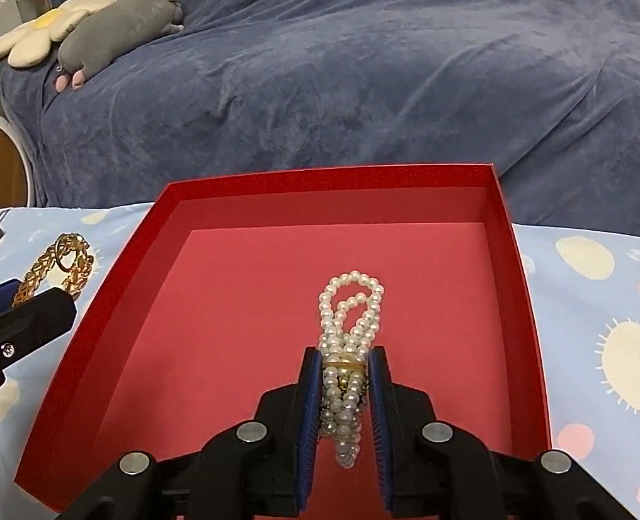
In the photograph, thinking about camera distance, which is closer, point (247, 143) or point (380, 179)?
point (380, 179)

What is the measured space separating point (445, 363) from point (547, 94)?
554mm

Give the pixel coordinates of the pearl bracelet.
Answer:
(349, 308)

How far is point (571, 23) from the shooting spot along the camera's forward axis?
58.1 centimetres

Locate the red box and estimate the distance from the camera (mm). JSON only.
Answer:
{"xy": [524, 326], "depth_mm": 156}

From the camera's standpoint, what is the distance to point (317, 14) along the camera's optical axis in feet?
2.733

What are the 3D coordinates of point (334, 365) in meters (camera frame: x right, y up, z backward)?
(0.004, -0.032, -0.116)

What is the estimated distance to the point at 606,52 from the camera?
0.501m

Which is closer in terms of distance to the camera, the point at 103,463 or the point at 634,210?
the point at 103,463

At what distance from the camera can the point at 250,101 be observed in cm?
69.3

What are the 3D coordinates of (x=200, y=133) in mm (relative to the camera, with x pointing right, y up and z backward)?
(-255, 265, -765)

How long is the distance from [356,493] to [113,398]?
0.161 meters

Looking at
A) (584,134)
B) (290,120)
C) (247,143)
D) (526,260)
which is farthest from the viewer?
(247,143)

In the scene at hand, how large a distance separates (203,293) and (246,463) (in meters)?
0.206

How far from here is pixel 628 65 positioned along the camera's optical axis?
1.541ft

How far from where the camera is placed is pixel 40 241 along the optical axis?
1.173ft

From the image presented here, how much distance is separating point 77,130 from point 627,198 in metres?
1.274

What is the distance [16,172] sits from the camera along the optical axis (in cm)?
90.6

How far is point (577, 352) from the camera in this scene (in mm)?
182
